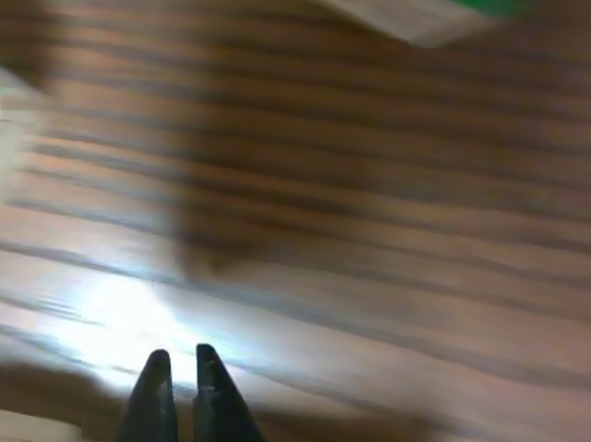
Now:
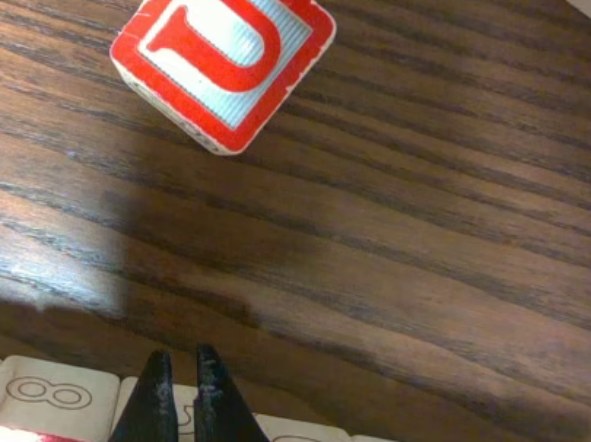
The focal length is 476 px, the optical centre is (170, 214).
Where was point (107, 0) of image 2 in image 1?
out of view
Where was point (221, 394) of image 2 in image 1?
on the gripper
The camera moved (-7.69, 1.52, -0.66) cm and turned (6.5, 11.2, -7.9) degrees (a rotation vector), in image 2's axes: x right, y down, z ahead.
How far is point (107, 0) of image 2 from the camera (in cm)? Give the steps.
Match in image 1: out of view, so can't triangulate
Depth ≈ 11.1 cm
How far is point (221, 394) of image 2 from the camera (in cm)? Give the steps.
Match in image 1: it moves with the camera, so can't triangulate
Depth ≈ 7.3 cm
